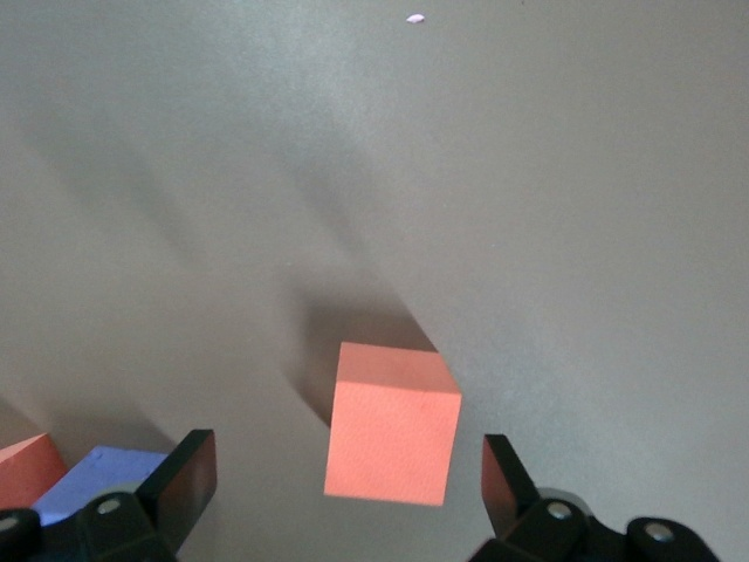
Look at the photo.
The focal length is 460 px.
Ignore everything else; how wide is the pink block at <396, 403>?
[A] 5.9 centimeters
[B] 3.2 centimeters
[A]
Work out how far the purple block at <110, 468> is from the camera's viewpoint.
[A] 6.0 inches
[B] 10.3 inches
[B]
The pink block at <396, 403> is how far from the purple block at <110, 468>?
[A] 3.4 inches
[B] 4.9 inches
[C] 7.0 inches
[C]
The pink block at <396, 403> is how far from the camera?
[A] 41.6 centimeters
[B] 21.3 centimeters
[B]
